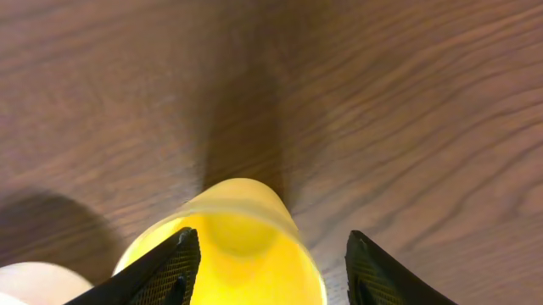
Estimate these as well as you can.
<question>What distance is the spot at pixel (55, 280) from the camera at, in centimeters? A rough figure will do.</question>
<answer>Roughly 17 cm from the viewpoint.</answer>
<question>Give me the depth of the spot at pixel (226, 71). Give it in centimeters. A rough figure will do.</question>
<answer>Around 17 cm.</answer>
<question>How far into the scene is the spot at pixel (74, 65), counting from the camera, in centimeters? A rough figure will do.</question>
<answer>Close to 17 cm.</answer>
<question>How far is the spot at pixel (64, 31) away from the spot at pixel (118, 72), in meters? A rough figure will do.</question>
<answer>roughly 0.04 m</answer>
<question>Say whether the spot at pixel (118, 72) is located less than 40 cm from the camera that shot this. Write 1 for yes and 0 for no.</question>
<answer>1</answer>
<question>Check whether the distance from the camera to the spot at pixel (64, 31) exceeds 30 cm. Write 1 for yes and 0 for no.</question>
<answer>0</answer>
